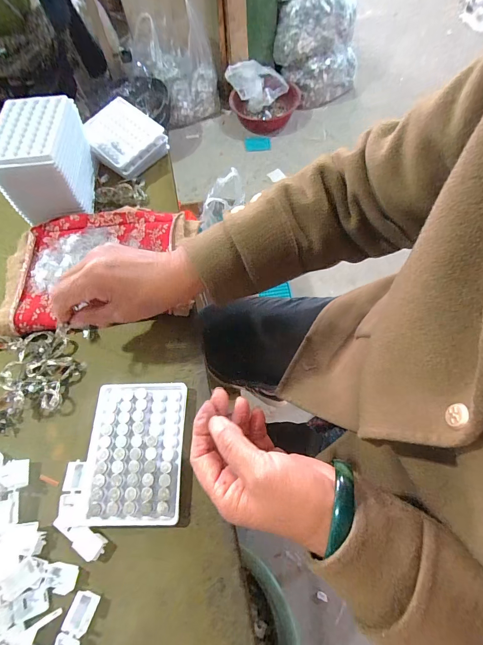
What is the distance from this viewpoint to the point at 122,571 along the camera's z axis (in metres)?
0.270

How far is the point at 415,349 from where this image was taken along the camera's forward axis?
206mm

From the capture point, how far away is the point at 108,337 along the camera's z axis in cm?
36.4

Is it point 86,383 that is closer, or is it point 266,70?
point 86,383

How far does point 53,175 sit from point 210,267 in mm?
260

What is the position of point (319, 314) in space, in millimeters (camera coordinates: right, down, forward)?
(118, -13, 458)

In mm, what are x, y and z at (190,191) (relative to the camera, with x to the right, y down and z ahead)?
(-252, -654, 1514)

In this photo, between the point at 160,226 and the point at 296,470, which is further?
the point at 160,226

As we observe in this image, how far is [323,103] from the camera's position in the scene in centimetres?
161.4

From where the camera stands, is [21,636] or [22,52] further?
[22,52]

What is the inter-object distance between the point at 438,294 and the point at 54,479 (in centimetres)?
37.3

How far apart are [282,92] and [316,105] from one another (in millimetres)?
220

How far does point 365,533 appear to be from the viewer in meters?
0.187

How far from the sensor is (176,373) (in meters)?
0.347

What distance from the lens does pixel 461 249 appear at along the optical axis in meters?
0.175

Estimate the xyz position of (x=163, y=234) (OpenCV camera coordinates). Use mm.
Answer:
(-105, -118, 408)

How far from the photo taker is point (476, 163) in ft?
0.529

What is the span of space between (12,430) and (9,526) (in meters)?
0.091

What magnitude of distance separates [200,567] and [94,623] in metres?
0.094

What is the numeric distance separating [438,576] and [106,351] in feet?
1.152

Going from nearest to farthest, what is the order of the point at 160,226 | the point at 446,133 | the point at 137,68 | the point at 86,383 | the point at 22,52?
the point at 446,133, the point at 86,383, the point at 160,226, the point at 22,52, the point at 137,68

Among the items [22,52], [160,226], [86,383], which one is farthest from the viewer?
[22,52]

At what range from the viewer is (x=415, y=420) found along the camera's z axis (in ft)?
0.669
